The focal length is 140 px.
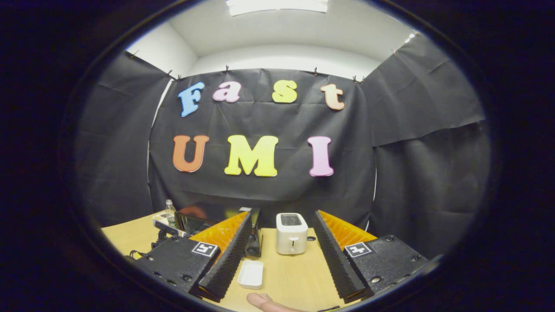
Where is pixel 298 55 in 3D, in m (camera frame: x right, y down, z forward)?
(0.221, -1.296, 1.100)

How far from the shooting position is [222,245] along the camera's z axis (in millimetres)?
77

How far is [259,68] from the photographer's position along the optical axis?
3.270ft

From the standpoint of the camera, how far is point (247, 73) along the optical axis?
0.994 metres

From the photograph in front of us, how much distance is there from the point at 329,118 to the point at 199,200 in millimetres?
1171

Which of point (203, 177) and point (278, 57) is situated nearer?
point (203, 177)

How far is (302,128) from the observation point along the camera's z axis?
3.086 feet

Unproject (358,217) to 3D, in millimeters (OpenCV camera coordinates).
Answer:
(605, 506, 839)

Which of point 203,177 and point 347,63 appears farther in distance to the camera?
point 347,63

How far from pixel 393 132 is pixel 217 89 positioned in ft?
4.535

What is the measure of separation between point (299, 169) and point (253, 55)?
1422 millimetres

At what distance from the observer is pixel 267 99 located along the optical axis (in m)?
0.978

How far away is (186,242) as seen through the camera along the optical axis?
61mm

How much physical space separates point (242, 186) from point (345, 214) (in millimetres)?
769

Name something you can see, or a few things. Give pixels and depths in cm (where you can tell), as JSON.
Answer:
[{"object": "desk", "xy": [299, 273]}, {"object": "white tray", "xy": [251, 274]}, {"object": "white toaster", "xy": [291, 233], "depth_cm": 46.2}]

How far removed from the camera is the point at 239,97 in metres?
0.973

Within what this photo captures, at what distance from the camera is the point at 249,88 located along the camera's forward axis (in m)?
0.987

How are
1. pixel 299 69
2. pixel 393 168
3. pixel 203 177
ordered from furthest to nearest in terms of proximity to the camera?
pixel 299 69 > pixel 203 177 > pixel 393 168
